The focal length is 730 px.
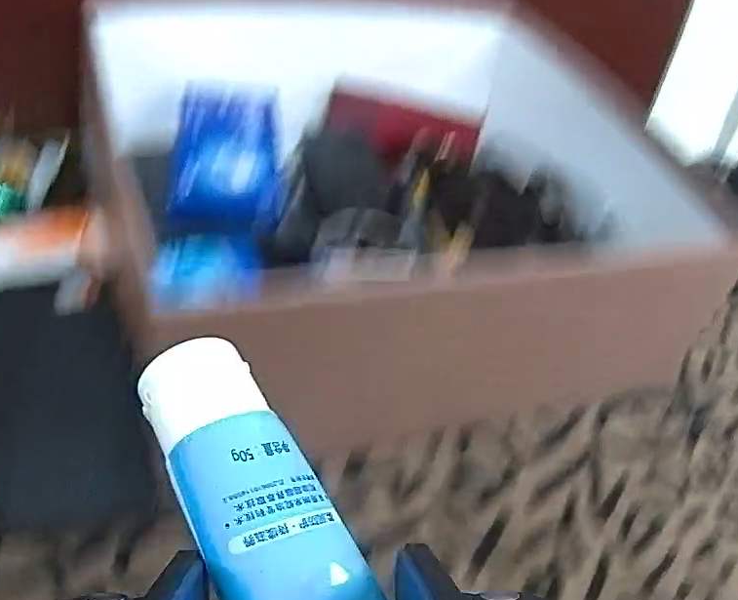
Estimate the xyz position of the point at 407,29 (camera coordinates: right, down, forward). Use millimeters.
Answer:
(29, -186, 479)

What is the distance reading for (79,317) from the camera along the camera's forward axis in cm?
32.5

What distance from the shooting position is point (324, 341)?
25.6 cm

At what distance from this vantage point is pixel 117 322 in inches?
12.93

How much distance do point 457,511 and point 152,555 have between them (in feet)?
0.448

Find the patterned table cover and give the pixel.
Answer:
[608, 512]

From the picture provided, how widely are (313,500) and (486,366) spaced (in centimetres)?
17.8

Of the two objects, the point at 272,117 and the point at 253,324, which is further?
the point at 272,117

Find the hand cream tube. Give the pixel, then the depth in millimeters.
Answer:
(268, 523), 140 millimeters

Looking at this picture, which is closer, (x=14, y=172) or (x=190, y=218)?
(x=190, y=218)

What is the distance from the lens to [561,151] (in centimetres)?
47.1

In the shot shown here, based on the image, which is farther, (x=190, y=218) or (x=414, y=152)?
(x=414, y=152)

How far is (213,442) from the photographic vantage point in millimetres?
150

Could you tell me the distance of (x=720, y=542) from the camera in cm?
33.7

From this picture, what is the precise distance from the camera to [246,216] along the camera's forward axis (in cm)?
36.5

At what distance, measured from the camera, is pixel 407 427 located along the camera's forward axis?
32.8cm

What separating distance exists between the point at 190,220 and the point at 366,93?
0.163 meters

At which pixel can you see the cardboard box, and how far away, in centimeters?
(463,356), 29.9 centimeters

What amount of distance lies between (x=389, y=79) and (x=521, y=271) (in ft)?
0.917

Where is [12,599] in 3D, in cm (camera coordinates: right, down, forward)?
(-13.4, 11.1, 23.5)
